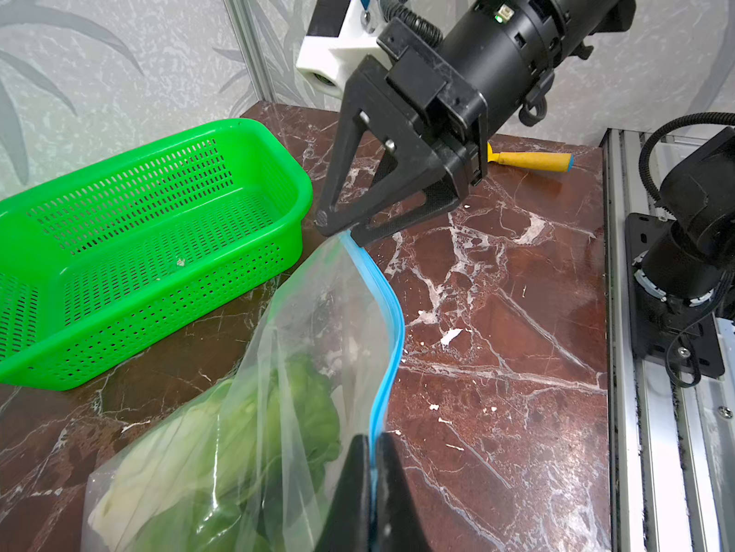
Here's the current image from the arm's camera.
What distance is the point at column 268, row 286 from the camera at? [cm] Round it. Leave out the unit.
40
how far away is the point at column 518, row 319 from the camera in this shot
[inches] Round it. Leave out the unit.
13
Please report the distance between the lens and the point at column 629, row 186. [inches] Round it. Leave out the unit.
17
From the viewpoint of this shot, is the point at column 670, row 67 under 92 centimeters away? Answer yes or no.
yes
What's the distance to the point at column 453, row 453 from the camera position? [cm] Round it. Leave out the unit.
27
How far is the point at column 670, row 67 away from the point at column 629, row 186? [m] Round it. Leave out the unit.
0.18
